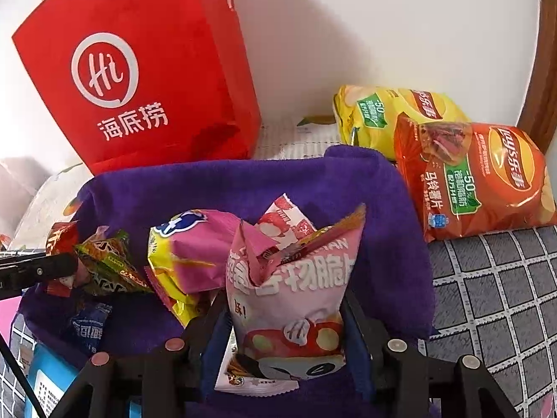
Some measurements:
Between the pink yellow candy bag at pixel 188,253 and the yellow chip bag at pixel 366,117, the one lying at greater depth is the yellow chip bag.
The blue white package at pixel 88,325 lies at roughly 160 millimeters from the camera.
